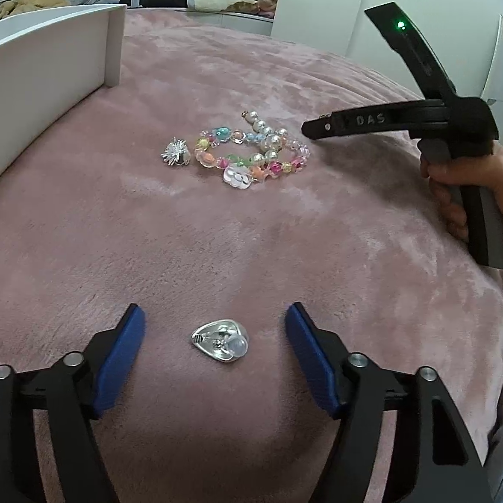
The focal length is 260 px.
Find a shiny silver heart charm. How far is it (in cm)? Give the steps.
Position in the image: (222, 339)
Opposite edges: (191, 341), (248, 341)
Size in pixels = 248 − 191 = 57 px
True size ≈ 2.4 cm
Distance from the camera = focal length × true size ÷ size in pixels = 260 × 2.4 ÷ 57 = 10.9 cm
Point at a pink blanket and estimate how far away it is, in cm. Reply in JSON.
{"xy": [87, 227], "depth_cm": 13.0}
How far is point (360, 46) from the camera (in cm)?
86.0
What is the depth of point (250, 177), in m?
0.17
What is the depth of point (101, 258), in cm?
12.2
